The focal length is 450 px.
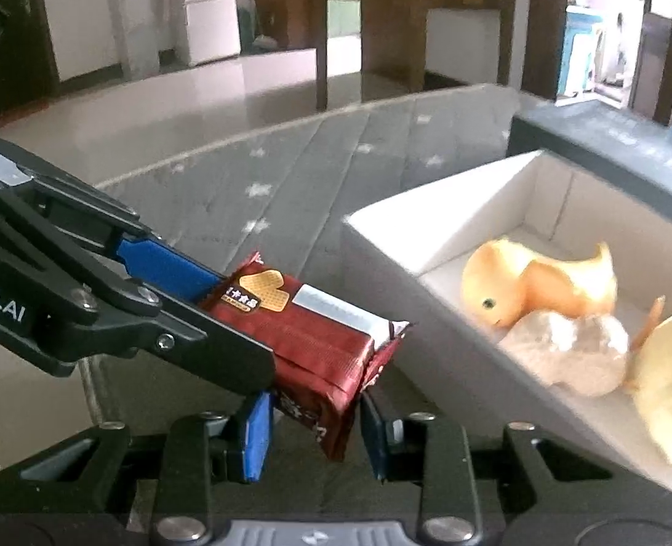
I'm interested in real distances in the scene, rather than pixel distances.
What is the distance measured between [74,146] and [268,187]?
2622 mm

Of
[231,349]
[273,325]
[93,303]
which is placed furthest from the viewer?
[273,325]

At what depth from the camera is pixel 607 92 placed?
3.166m

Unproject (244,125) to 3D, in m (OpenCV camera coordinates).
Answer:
(-0.513, -0.837, 2.455)

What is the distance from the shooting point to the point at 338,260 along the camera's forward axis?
1.077ft

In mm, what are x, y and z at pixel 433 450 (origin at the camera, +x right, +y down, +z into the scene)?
(19, 34, 81)

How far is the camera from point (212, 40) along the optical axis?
361.8 centimetres

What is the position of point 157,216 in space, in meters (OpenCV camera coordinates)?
(-0.157, -0.050, 0.379)

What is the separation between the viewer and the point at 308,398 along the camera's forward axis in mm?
138

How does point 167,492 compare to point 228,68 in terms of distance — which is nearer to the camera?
point 167,492

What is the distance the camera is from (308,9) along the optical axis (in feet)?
12.386

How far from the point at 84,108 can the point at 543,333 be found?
379.5 centimetres

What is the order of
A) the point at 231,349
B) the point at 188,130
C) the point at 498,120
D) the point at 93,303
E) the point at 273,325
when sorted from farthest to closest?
the point at 188,130 > the point at 498,120 > the point at 273,325 > the point at 231,349 > the point at 93,303

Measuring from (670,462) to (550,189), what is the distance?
217 mm

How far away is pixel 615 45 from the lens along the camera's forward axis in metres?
3.243

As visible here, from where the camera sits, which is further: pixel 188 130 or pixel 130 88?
pixel 130 88

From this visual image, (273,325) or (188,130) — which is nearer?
(273,325)

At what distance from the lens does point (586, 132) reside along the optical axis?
1.179ft

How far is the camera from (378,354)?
14.8 centimetres

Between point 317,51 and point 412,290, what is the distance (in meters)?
2.561

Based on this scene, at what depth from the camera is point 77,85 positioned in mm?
3479

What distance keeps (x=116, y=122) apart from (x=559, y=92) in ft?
9.940

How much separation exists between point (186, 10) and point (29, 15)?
1.467 metres
